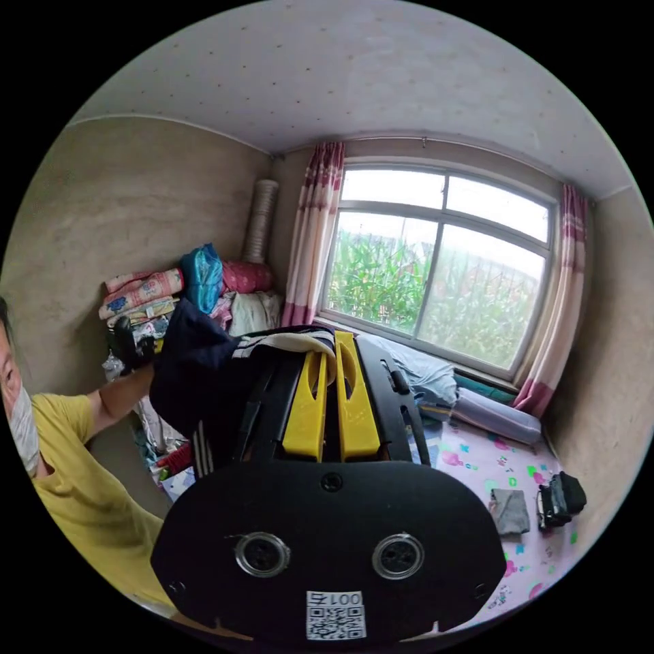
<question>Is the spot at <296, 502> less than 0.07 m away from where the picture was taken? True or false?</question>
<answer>True.</answer>
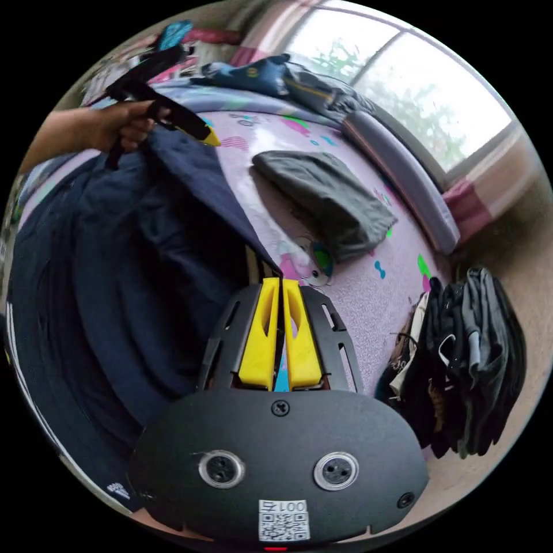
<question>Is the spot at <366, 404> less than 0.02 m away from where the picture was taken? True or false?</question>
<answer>False.</answer>
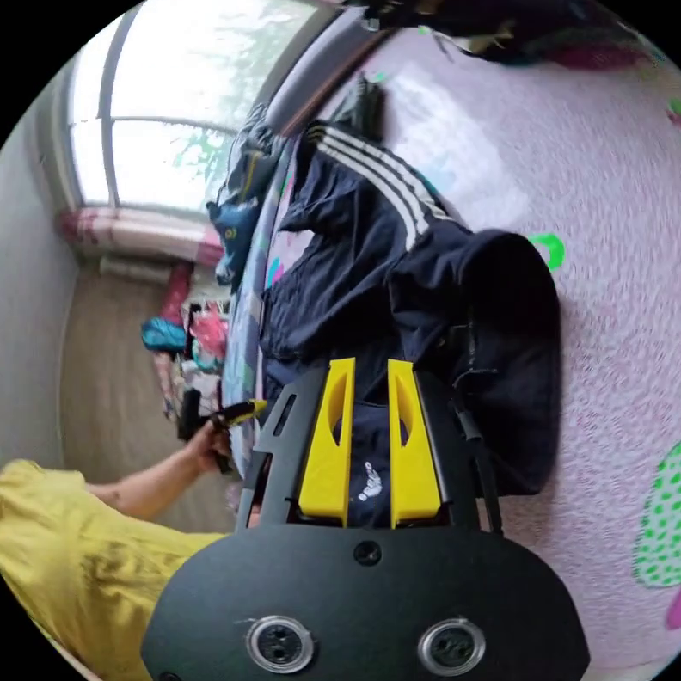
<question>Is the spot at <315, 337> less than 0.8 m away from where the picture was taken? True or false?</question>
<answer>True.</answer>
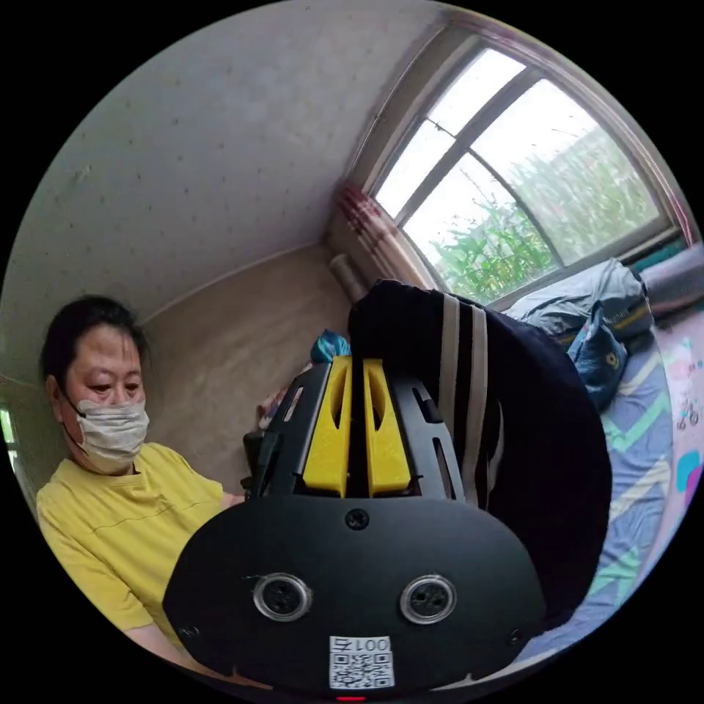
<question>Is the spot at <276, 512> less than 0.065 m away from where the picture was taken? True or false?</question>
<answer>True.</answer>
